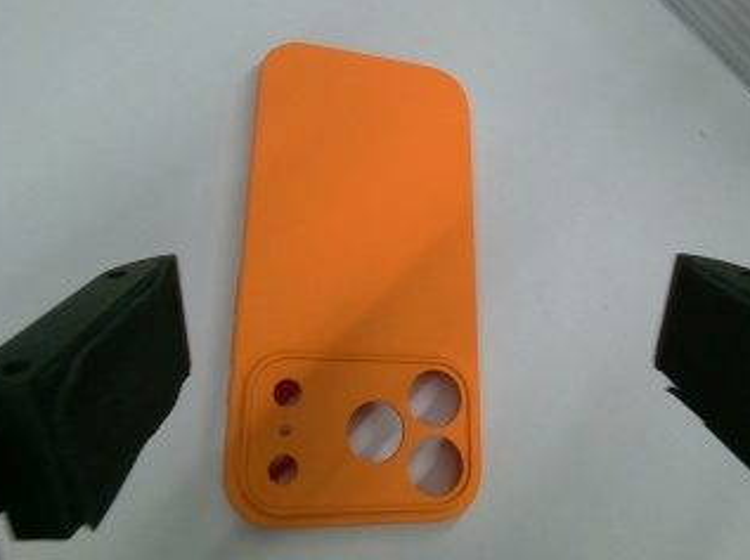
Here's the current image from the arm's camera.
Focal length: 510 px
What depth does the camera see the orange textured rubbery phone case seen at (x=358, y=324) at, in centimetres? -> 15.3
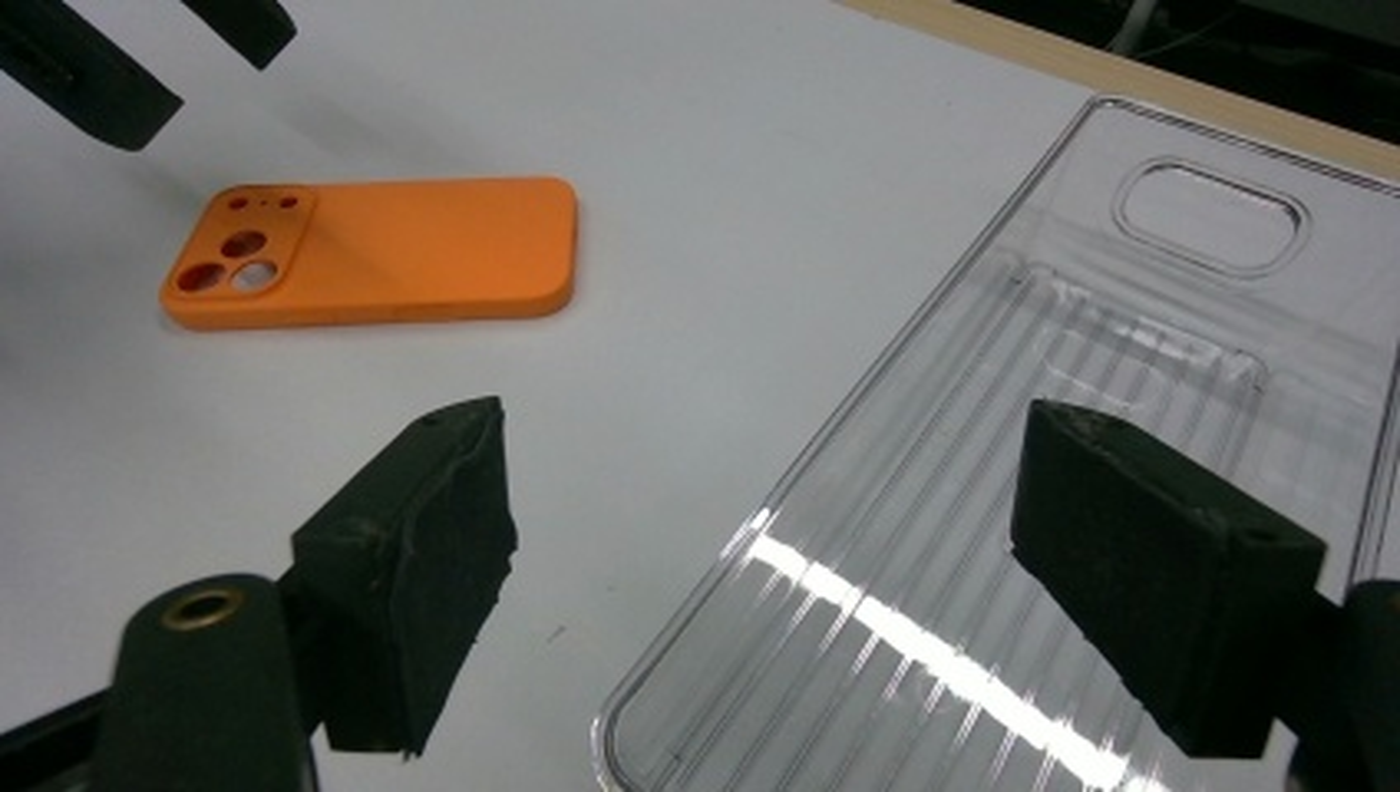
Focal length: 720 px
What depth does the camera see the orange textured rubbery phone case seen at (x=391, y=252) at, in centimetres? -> 27.7
